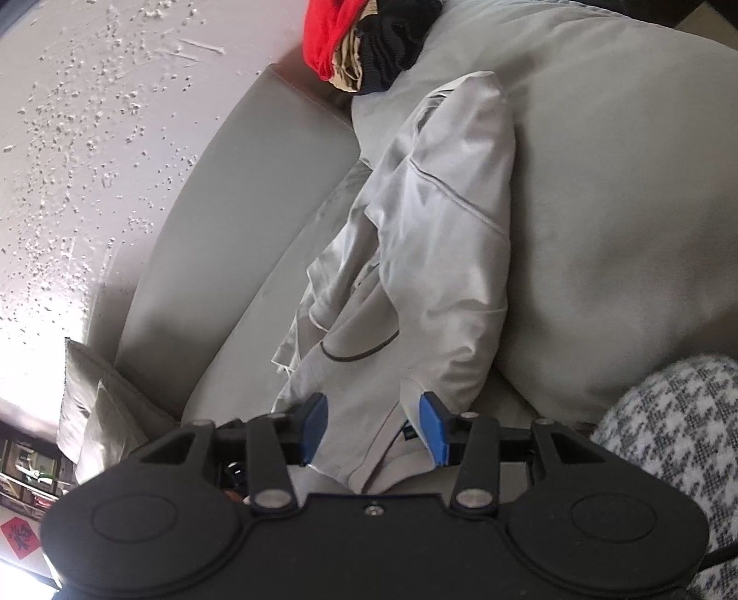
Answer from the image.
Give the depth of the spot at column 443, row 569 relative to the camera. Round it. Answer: 4 cm.
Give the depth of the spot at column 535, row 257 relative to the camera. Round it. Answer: 20 cm.
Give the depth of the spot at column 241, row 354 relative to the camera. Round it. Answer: 61 cm.
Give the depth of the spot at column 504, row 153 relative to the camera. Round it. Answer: 20 cm.
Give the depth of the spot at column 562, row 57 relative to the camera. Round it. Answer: 17 cm.
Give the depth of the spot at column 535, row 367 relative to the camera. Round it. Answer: 19 cm.
